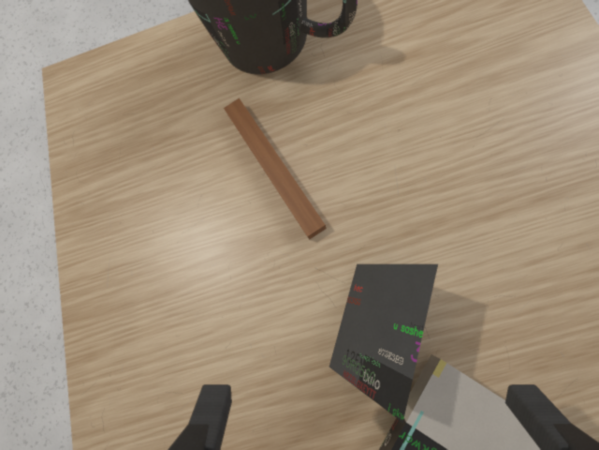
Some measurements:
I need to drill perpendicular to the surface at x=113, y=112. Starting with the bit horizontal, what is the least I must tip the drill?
90 deg
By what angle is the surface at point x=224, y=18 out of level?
86 deg
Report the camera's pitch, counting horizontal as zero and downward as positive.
73 deg
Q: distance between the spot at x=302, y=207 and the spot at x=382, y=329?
10 centimetres
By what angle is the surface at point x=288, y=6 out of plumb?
4 deg
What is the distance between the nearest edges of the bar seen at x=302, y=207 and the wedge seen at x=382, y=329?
3 centimetres
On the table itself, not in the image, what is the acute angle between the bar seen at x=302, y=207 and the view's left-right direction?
58 deg
